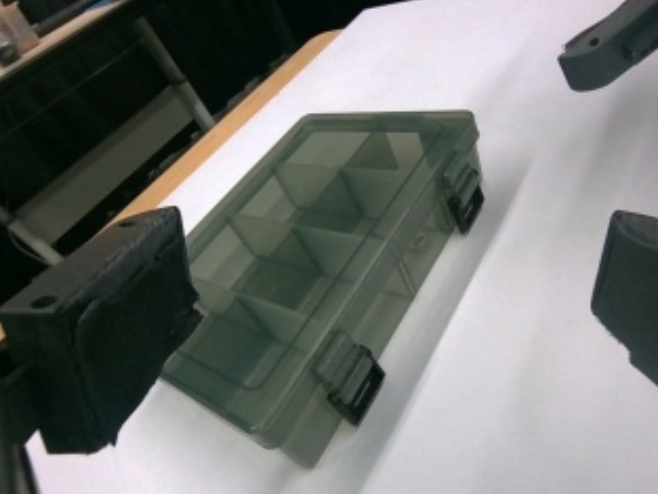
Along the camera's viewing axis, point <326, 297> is 19.5 centimetres out.
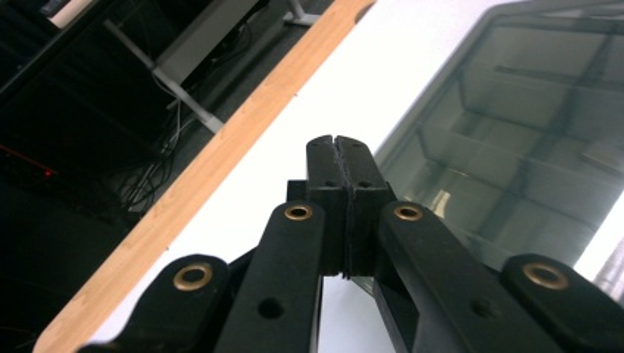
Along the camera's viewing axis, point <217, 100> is 174.1 centimetres out.
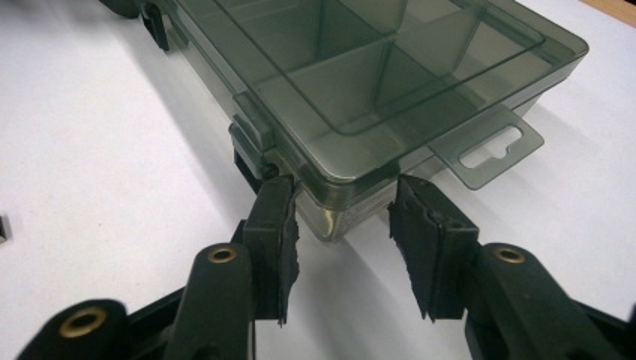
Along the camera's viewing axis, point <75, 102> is 15.8 centimetres out.
